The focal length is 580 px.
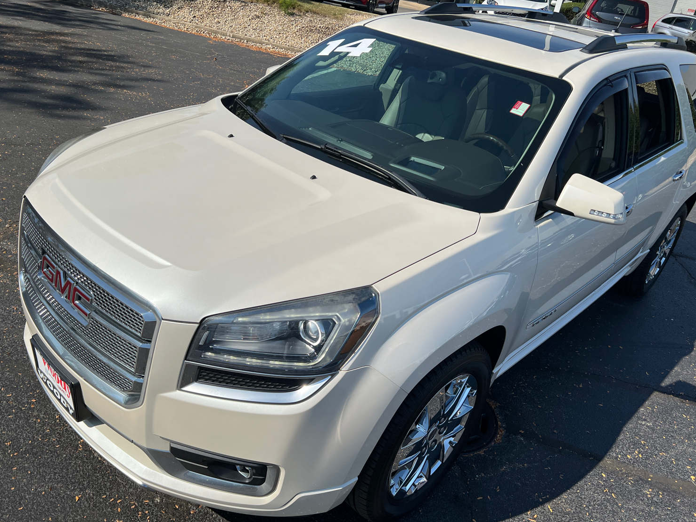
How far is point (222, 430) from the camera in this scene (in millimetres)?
1874

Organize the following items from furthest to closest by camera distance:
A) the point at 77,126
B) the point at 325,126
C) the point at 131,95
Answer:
the point at 131,95
the point at 77,126
the point at 325,126

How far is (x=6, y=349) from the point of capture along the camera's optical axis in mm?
3077

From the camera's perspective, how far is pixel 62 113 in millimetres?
6428

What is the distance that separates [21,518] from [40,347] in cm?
66

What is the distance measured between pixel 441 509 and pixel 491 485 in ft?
1.02

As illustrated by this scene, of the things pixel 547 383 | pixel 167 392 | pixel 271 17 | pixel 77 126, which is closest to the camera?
pixel 167 392

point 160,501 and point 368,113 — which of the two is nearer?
point 160,501

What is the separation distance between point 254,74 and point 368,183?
26.7 feet

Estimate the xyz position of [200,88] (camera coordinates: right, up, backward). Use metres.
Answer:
(-2.12, 2.47, -8.33)

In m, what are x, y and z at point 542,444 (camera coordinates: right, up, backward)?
(1.05, -0.99, -3.11)

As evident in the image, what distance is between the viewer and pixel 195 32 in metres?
12.7

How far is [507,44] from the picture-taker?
10.2 ft

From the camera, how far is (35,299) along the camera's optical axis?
234 centimetres

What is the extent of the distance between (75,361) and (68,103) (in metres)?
5.63

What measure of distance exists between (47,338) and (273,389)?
3.25ft

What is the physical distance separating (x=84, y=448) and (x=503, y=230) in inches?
81.6

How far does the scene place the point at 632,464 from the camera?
309 centimetres

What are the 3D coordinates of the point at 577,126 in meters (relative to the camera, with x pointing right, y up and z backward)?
(1.10, 0.65, -2.79)

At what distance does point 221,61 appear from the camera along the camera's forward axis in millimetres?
10343

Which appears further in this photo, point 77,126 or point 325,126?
point 77,126

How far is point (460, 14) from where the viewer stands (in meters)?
3.82
